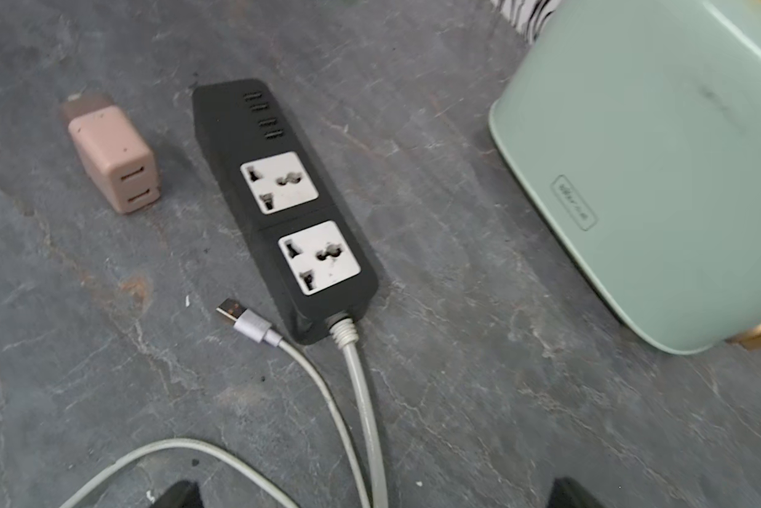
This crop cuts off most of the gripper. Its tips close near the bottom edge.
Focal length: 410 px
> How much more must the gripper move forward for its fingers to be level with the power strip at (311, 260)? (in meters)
0.134 meters
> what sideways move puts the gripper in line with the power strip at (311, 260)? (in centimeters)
3.6 centimeters to the left
